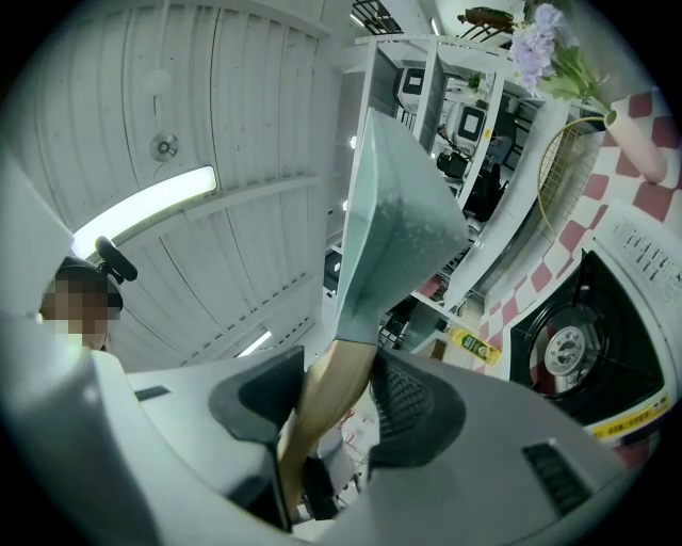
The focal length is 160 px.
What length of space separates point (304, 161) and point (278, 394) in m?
2.459

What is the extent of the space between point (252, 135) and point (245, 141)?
0.092 metres

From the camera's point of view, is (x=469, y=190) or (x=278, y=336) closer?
(x=469, y=190)

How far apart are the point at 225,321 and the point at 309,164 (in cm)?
265.1

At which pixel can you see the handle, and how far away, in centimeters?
(331, 390), 7.2 centimeters

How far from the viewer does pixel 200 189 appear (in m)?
0.910

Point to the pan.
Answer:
[399, 234]

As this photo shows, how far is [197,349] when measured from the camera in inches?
72.77

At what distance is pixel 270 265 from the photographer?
2.408 m

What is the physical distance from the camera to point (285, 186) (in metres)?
1.696

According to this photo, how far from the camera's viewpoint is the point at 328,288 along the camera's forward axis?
568.9 centimetres

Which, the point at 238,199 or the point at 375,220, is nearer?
the point at 375,220

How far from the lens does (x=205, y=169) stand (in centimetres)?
85.6

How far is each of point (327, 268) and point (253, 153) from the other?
529.8 cm

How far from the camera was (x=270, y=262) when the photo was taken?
94.04 inches

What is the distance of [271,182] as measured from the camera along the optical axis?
5.329 feet

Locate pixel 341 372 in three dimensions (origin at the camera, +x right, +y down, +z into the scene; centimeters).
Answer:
(0.1, 5.2, 7.4)

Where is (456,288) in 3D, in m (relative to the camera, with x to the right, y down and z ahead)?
(1.081, 0.168, 1.293)

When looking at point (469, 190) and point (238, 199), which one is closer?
point (469, 190)
